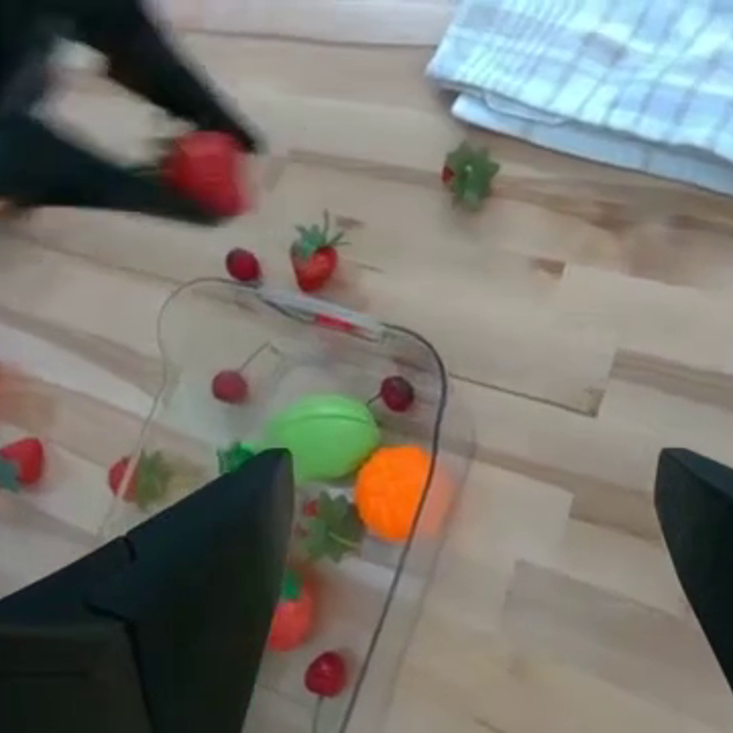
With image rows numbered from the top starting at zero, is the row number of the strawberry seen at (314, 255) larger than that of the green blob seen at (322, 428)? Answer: no
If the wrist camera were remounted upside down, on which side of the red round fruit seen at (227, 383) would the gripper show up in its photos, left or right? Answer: left
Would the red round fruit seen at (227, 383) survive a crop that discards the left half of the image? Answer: no
